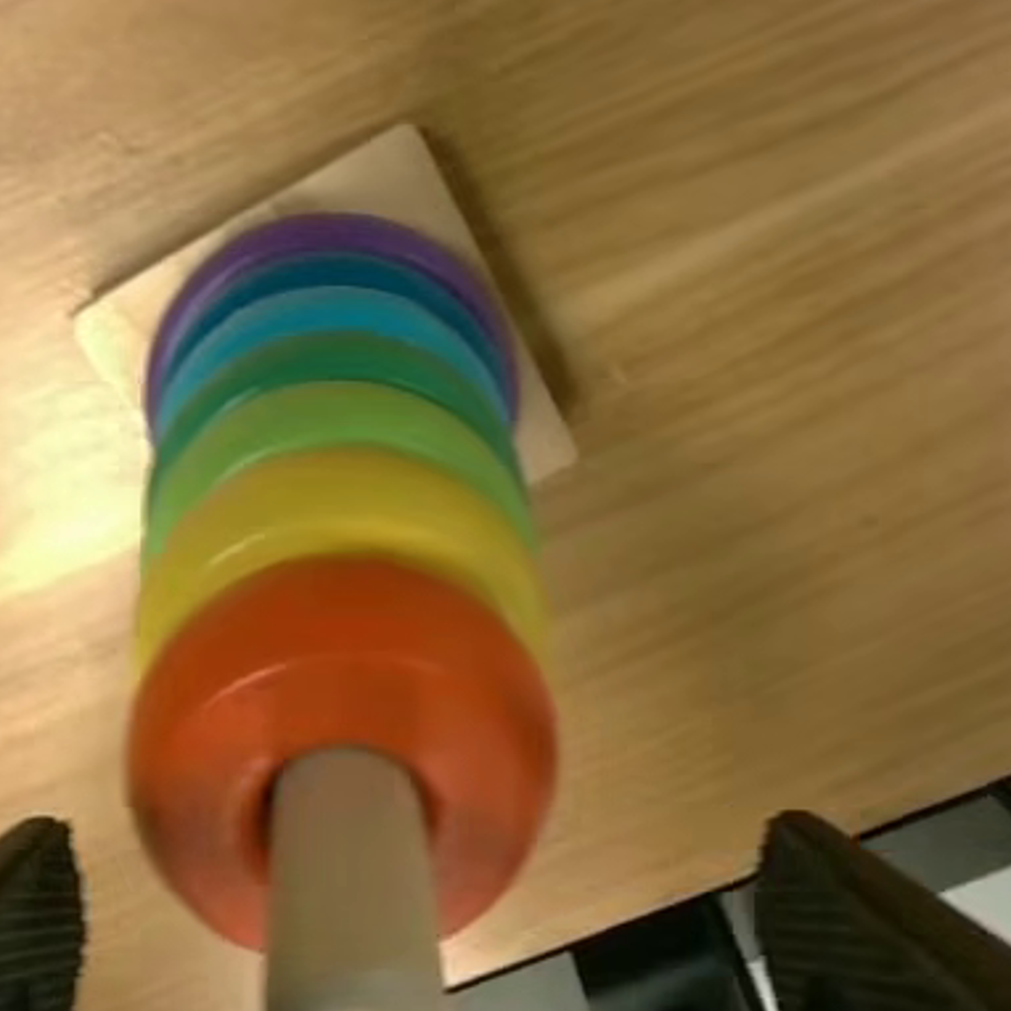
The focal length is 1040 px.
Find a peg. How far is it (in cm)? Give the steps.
Pixel: (350, 895)
Edges: (271, 930), (437, 917)
Span in pixels = sqrt((437 - 271)**2 + (930 - 917)**2) = 167 px
Actual span ~ 1.3 cm
Distance = focal length * actual span / span in pixels = 1040 * 1.3 / 167 = 8.1 cm
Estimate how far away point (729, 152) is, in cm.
23.4
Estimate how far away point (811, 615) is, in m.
0.281
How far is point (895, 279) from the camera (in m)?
0.248
